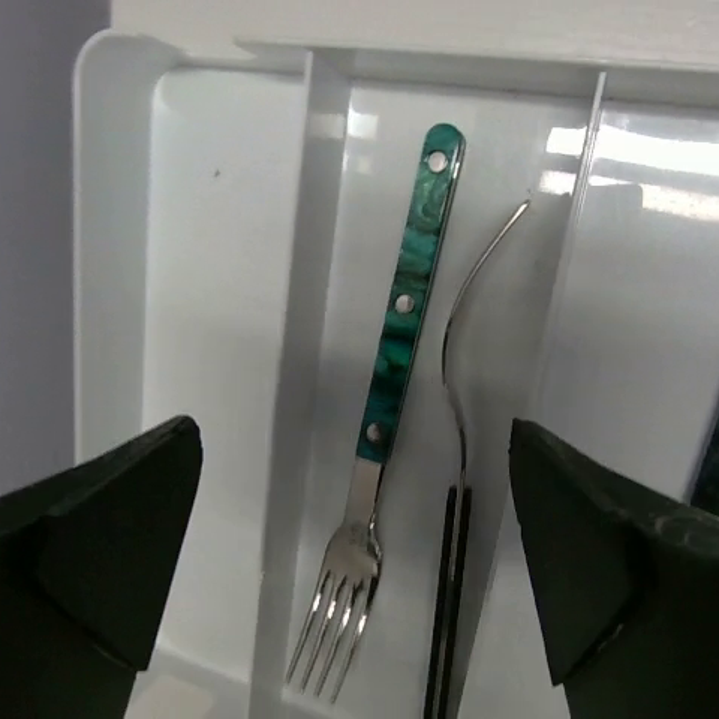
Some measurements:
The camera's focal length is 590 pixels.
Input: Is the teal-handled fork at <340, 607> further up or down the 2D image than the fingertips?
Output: The teal-handled fork at <340, 607> is further down in the 2D image.
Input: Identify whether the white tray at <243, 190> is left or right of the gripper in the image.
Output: Left, judging by the image.
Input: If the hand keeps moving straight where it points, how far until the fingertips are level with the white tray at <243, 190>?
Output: About 0.103 m.
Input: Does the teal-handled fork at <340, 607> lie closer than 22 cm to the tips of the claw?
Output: yes
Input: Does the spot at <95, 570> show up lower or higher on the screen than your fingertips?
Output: The spot at <95, 570> is lower in the image.
